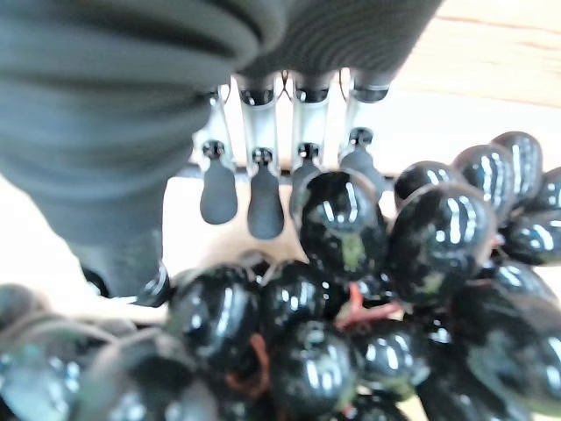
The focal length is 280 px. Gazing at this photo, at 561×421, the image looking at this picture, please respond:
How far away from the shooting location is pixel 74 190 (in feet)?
0.19

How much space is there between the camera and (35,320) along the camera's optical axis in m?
0.09

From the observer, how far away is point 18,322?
3.51 inches

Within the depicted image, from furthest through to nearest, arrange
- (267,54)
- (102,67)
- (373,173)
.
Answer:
(373,173)
(267,54)
(102,67)

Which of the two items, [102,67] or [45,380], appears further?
[45,380]

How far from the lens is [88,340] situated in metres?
0.08

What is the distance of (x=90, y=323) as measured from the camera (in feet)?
0.30

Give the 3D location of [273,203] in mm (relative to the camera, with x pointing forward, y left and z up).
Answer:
(135, -3, 10)

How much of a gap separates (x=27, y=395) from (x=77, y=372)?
0.044 feet

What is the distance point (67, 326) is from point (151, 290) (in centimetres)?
2.5

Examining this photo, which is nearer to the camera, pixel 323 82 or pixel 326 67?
pixel 326 67

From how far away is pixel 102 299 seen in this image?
102 millimetres

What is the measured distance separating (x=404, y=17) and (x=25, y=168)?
85 millimetres

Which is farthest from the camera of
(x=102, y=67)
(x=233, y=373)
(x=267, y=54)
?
(x=233, y=373)

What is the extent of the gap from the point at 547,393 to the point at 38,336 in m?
0.14

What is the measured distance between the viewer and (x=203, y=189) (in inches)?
5.19

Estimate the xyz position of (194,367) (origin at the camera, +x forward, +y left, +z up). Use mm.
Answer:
(80, 21, -42)

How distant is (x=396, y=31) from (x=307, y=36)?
0.02 metres

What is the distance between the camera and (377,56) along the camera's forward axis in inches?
2.96

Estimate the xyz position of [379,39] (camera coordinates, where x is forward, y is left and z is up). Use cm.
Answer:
(6.8, -2.7, 4.5)

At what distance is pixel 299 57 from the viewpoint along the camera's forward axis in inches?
2.84

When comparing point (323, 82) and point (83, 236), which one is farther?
point (323, 82)
